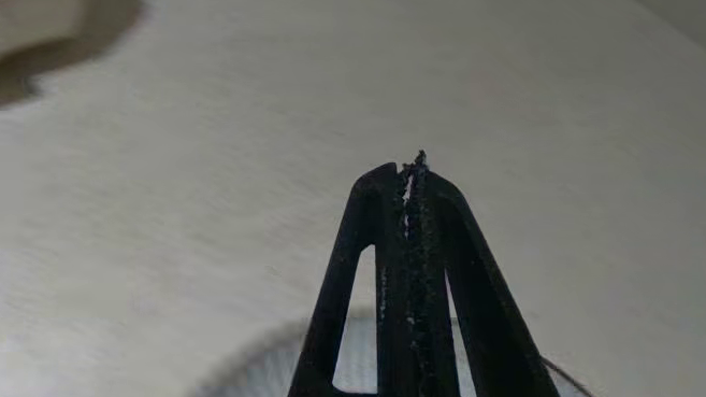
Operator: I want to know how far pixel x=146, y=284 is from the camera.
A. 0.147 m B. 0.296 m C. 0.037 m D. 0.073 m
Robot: B
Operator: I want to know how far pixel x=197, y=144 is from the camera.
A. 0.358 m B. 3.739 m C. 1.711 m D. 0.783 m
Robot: A
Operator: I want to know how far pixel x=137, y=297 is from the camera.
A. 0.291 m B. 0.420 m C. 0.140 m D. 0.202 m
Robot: A
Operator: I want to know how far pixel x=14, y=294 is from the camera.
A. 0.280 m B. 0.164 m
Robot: A
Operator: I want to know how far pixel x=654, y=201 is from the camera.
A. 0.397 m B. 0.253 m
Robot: A
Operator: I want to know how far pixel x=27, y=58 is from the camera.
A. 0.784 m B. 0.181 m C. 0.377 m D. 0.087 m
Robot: C
